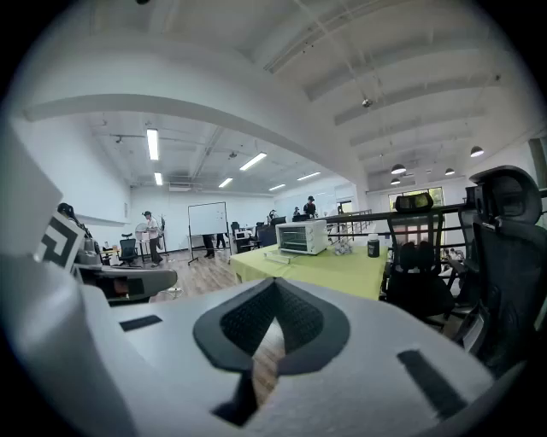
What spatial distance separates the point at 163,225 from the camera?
4.502m

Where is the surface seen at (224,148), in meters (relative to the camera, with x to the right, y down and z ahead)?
(-1.605, -2.158, 3.686)

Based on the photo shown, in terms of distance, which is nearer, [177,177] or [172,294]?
[172,294]

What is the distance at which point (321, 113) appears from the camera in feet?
8.786

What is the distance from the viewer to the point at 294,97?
6.216 ft

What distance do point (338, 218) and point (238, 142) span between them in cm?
362.6

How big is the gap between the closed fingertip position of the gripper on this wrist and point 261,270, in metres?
0.804

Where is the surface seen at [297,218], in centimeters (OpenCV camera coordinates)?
(42.5, 5.8, 236.4)

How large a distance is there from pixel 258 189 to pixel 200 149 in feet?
10.812

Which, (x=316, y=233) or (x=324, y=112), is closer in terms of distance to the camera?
(x=316, y=233)

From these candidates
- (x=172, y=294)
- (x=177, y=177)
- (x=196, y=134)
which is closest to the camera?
(x=172, y=294)

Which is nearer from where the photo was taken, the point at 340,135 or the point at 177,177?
the point at 340,135

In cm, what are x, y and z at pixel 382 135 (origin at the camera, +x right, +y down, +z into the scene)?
(340.3, -255.5, 298.6)

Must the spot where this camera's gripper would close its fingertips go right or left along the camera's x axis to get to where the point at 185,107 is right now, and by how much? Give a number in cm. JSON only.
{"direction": "left", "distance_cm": 81.2}

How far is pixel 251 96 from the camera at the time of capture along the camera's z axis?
1.248 metres

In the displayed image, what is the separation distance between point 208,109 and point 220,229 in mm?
3113

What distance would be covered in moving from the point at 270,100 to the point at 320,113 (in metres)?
1.914

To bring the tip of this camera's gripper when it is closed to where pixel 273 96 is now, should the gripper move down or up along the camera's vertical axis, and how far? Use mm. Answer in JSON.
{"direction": "up", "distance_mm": 1826}

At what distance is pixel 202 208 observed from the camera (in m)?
3.601

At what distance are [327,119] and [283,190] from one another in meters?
3.743

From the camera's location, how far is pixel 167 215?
4.685 meters

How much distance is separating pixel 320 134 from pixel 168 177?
5.923 m

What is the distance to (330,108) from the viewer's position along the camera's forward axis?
251.4 cm

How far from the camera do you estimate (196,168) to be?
4.436 meters

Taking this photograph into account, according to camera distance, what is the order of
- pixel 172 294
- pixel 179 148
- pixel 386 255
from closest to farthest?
pixel 386 255, pixel 172 294, pixel 179 148

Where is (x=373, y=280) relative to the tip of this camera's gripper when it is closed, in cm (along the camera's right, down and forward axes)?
(47.7, 25.7, 38.8)

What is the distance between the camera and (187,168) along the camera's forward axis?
4.361m
